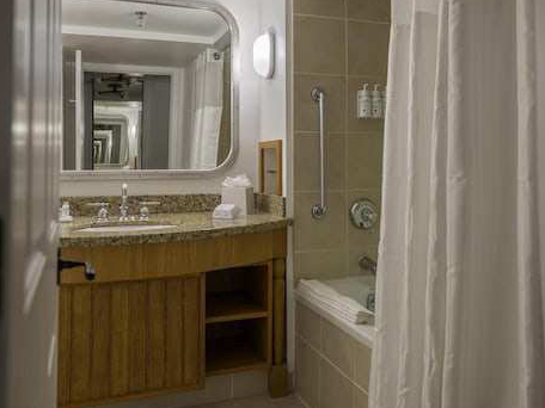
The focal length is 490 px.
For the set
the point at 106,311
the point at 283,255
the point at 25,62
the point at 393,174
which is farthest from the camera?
the point at 283,255

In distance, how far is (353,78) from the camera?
2683mm

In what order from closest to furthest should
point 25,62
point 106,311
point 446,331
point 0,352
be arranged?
point 0,352 < point 25,62 < point 446,331 < point 106,311

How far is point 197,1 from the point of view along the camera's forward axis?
2884 mm

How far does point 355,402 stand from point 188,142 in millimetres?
1711

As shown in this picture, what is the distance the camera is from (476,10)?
1.23 m

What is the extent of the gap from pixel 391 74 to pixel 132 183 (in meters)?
1.74

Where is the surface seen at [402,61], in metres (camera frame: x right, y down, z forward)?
(0.42, -0.46, 1.57)

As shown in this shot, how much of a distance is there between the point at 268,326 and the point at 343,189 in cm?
85

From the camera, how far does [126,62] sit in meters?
2.76

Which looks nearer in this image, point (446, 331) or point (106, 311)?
point (446, 331)

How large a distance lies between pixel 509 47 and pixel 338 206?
153cm

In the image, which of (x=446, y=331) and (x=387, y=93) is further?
(x=387, y=93)

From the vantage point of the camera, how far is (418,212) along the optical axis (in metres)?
1.45

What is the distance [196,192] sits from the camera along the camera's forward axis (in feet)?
9.62

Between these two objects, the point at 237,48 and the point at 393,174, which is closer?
the point at 393,174

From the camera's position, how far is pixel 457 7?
123cm

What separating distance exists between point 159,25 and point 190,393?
2049 millimetres

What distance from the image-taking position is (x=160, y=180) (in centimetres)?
287

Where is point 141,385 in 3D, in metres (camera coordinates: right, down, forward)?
(-0.59, 0.82, 2.20)

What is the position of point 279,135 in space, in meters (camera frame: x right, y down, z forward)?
(0.04, -0.38, 2.69)

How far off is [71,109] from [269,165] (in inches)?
45.3

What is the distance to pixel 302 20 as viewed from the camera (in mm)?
2584
